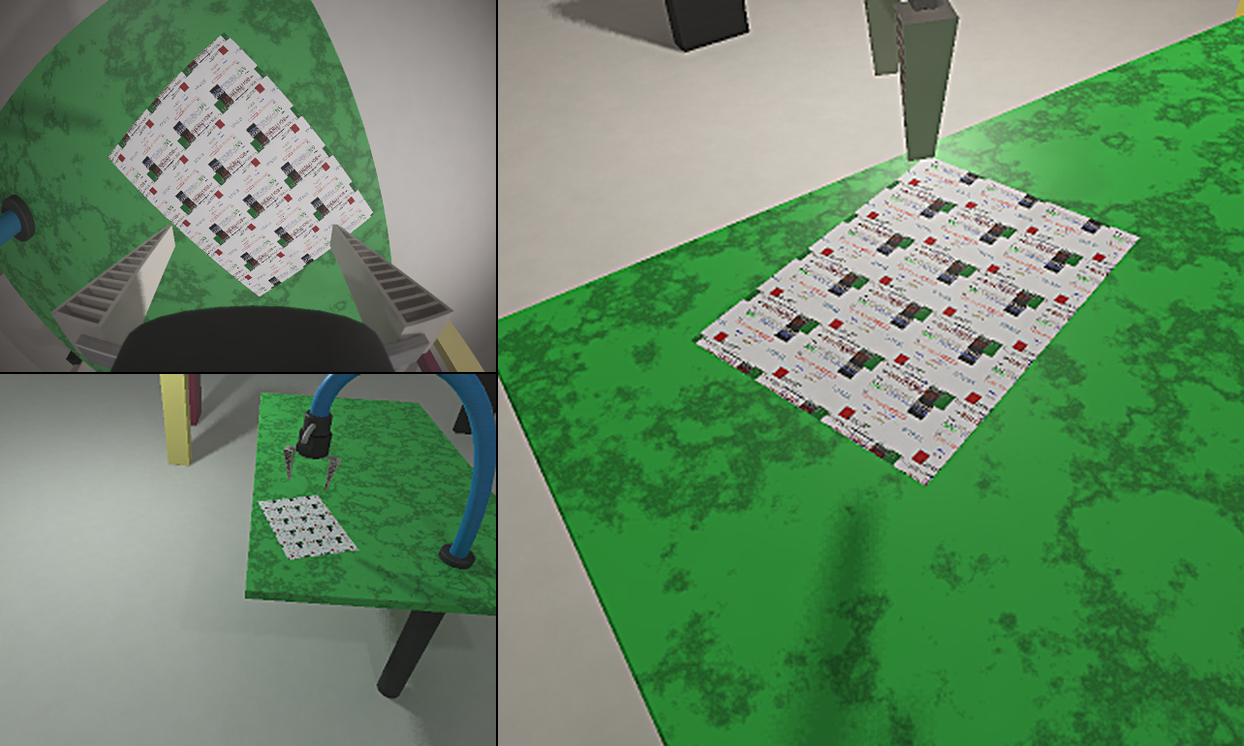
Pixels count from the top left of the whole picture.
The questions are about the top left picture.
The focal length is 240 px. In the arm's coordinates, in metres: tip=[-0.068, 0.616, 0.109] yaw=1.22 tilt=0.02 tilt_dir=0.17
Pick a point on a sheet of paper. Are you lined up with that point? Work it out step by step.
Sheet of paper: pixel (239, 170)
Where the gripper would land: (251, 173)
Gap right in the image ~ -0.013 m
Gap up in the image ~ 0.004 m
Image right, in the arm's axes = (cos(yaw), sin(yaw)) = (cos(1.22), sin(1.22)) = (0.344, 0.939)
Image up, in the arm's axes = (-sin(yaw), cos(yaw)) = (-0.939, 0.344)
Move = gap right * image right + gap up * image up = -0.013 * (0.344, 0.939) + 0.004 * (-0.939, 0.344) = (-0.008, -0.011) m
Target = tip + move = (-0.068, 0.616) + (-0.008, -0.011) = (-0.076, 0.605) m
Distance to move = sqrt((-0.008)**2 + (-0.011)**2) = 0.014 m
Lined up (within 0.02 m)? 0.014 < 0.02, so yes
